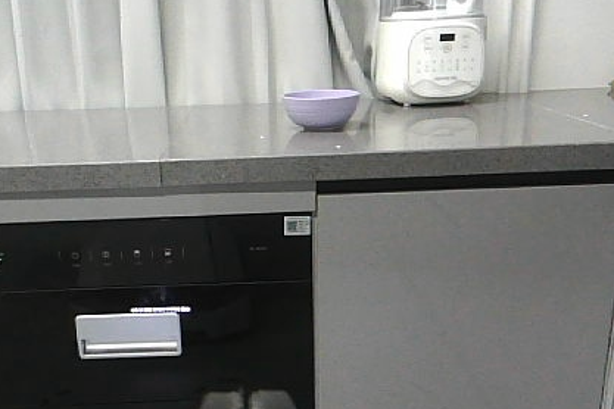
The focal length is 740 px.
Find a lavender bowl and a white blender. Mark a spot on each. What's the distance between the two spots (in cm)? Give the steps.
Lavender bowl: pixel (323, 109), depth ≈ 121.5 cm
White blender: pixel (430, 30), depth ≈ 141.8 cm
Gap across the image ≈ 29.7 cm
Depth gap = 141.8 - 121.5 = 20.3 cm
Distance = sqrt(gap across the image^2 + depth gap^2) = sqrt(29.7^2 + 20.3^2) = 36.0 cm
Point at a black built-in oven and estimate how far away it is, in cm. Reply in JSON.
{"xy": [90, 331], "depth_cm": 117.7}
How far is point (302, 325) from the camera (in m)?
1.17
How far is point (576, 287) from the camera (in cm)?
114.2
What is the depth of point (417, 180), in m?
1.09
